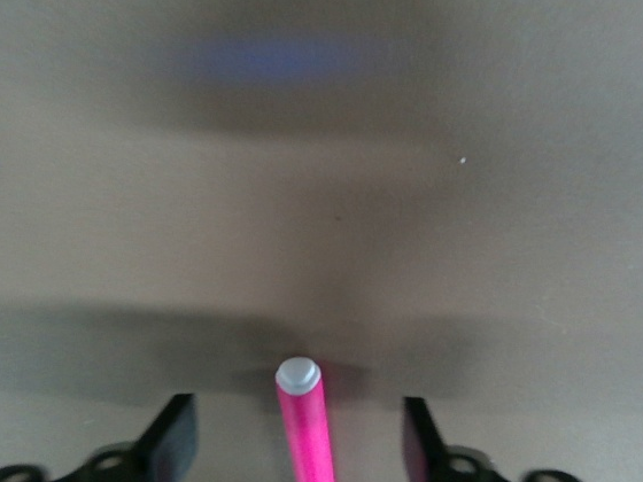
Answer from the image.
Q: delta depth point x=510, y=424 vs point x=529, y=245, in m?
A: 0.037 m
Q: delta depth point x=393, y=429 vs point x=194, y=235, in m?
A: 0.039 m
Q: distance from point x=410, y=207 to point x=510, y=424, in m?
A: 0.106 m
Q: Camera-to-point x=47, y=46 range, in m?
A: 0.112 m
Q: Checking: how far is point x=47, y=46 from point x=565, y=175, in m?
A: 0.142 m
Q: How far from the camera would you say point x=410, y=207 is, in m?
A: 0.131 m
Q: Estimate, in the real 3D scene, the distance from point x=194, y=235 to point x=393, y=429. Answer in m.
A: 0.109 m
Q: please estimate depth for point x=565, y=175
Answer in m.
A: 0.126 m
